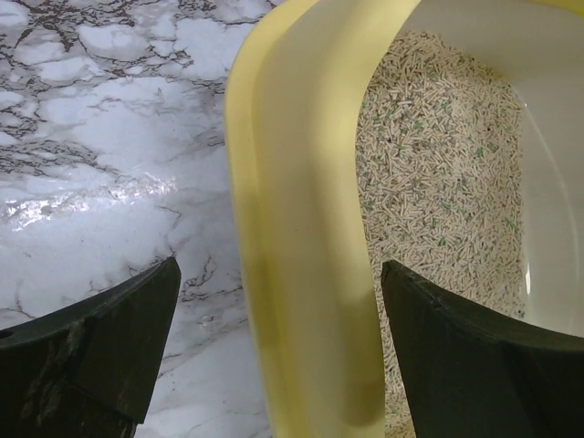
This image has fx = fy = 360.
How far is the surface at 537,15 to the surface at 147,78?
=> 10.1 inches
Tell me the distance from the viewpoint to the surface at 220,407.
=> 9.9 inches
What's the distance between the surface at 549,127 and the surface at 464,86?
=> 3.4 inches
